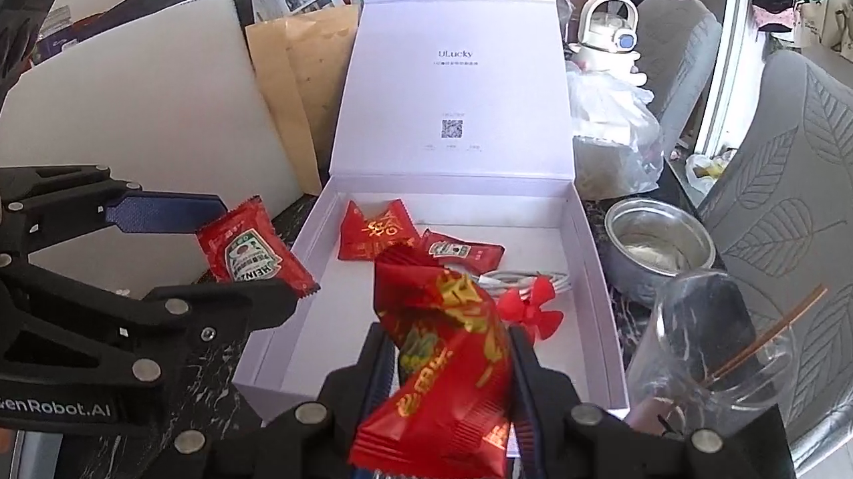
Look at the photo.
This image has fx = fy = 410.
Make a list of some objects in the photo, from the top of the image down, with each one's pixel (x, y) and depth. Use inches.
brown paper envelope: [267, 41], 13.5 in
brown paper envelope: [320, 45], 15.6 in
white plastic bag: [618, 142], 14.1 in
silver metal bowl: [652, 242], 13.7 in
white cable: [496, 283], 11.6 in
clear glass cup: [700, 321], 7.4 in
red plastic flower: [540, 324], 11.1 in

